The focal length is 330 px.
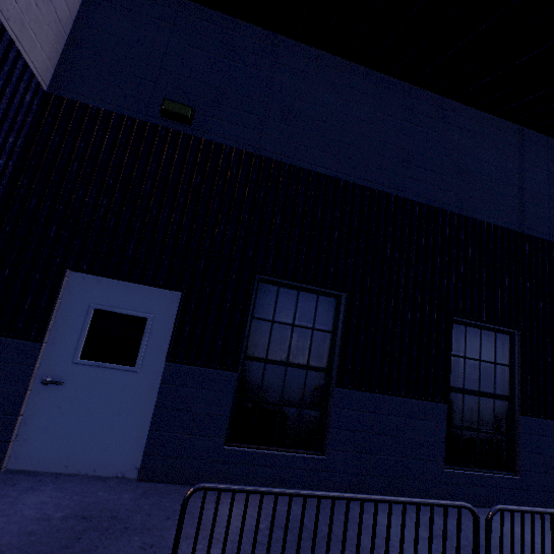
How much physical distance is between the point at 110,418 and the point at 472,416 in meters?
5.69

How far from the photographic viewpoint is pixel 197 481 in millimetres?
4260

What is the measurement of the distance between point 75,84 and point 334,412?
20.6 ft

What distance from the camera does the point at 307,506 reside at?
4.08 meters

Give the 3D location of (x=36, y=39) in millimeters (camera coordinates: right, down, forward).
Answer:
(-3187, -3152, 4629)

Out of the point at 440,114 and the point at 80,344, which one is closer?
the point at 80,344

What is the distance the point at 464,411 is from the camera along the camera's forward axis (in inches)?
211

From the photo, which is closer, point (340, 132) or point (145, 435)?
point (145, 435)

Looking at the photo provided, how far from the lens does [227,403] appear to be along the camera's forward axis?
455cm

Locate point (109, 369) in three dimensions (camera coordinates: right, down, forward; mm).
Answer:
(-2237, 1250, 4447)

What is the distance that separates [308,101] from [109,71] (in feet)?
10.6

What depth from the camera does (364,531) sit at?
3634 millimetres

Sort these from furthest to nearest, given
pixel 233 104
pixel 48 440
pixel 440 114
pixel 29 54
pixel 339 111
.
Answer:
pixel 440 114 → pixel 339 111 → pixel 233 104 → pixel 29 54 → pixel 48 440

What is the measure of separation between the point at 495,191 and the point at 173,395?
22.9 ft

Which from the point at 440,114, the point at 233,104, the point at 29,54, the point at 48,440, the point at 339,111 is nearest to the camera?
the point at 48,440

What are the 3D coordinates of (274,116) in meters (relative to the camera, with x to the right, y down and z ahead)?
(-0.02, -2.76, 5.73)

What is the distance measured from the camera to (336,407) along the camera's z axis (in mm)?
4824

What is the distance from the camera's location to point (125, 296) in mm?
4692

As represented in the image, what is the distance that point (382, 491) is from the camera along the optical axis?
4.67 metres

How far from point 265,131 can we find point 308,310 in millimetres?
3108

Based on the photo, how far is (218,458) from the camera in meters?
4.37

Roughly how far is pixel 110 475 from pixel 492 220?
7.60 metres

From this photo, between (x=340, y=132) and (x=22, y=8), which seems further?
(x=340, y=132)
